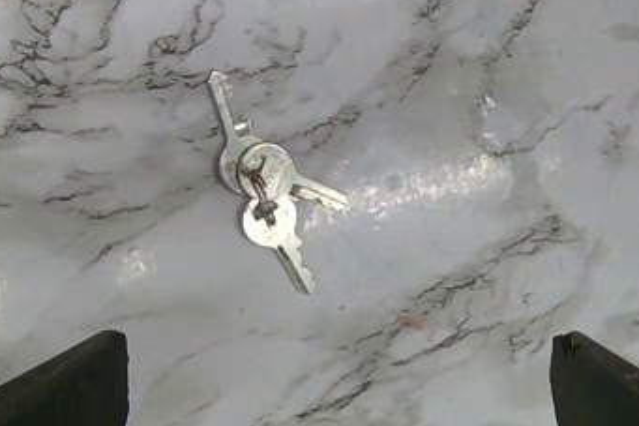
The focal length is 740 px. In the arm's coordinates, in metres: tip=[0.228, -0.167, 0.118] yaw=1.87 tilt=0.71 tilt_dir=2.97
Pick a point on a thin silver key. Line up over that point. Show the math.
Thin silver key: pixel (240, 139)
Where the gripper would land: (238, 238)
Gap right in the picture ≈ 0.002 m
Gap up in the picture ≈ 0.033 m
Picture right, in the arm's axes = (cos(yaw), sin(yaw)) = (cos(1.87), sin(1.87)) = (-0.295, 0.956)
Picture up, in the arm's axes = (-sin(yaw), cos(yaw)) = (-0.956, -0.295)
Move = gap right × picture right + gap up × picture up = 0.002 × (-0.295, 0.956) + 0.033 × (-0.956, -0.295) = (-0.032, -0.008) m
Target = tip + move = (0.228, -0.167) + (-0.032, -0.008) = (0.196, -0.175) m
Distance to move = √((-0.032)² + (-0.008)²) = 0.033 m
Lined up before moving (within 0.02 m)? 0.033 ≥ 0.02, so no
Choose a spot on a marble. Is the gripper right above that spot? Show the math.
Marble: pixel (531, 23)
Where the gripper would land: (238, 238)
Gap right in the picture ≈ 0.107 m
Gap up in the picture ≈ 0.071 m
Picture right, in the arm's axes = (cos(yaw), sin(yaw)) = (cos(1.87), sin(1.87)) = (-0.295, 0.956)
Picture up, in the arm's axes = (-sin(yaw), cos(yaw)) = (-0.956, -0.295)
Move = gap right × picture right + gap up × picture up = 0.107 × (-0.295, 0.956) + 0.071 × (-0.956, -0.295) = (-0.099, 0.081) m
Target = tip + move = (0.228, -0.167) + (-0.099, 0.081) = (0.129, -0.086) m
Distance to move = √((-0.099)² + 0.081²) = 0.128 m
Lined up (within 0.02 m)? 0.128 ≥ 0.02, so no
